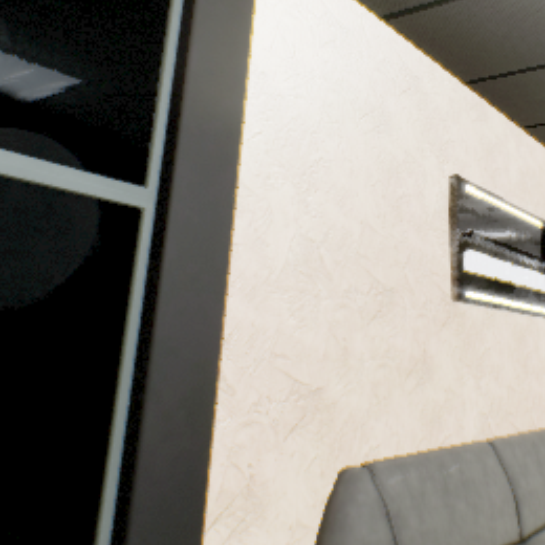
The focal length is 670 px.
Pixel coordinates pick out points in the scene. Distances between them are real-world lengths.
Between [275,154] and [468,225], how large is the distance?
1.69m

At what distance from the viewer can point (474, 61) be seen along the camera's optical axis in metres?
3.81

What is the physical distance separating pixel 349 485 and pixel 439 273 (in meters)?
1.38

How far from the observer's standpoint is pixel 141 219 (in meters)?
2.40

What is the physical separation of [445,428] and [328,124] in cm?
181

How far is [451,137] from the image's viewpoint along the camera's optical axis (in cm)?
401

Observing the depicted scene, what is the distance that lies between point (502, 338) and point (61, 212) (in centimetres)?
312

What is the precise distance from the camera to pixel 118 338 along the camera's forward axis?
2352 mm

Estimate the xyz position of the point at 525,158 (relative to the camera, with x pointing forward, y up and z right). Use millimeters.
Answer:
(4939, 887, 1985)

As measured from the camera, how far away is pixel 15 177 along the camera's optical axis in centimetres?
208

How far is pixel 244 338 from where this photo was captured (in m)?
2.65

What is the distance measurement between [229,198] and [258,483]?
1046 mm

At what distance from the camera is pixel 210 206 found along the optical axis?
2.50 meters

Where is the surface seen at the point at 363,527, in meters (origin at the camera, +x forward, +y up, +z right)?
(2.80, -0.96, 0.38)

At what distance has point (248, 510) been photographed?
265 cm

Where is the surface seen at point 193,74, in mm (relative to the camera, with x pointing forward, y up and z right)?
(2447, 727, -273)

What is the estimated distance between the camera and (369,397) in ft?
10.6
